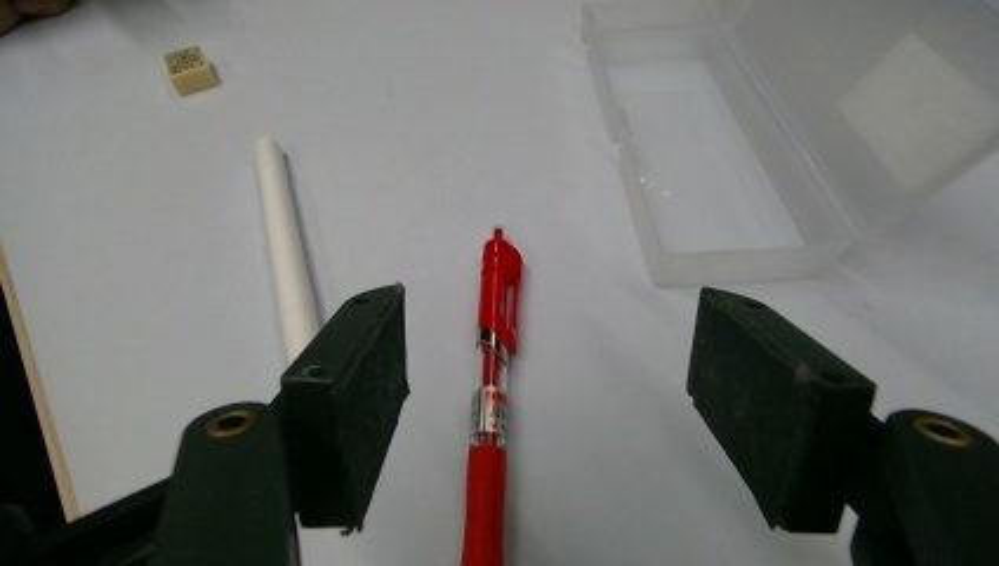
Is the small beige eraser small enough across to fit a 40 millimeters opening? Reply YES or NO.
YES
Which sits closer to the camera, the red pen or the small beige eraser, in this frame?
red pen
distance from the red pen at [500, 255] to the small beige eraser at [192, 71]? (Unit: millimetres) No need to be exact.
241
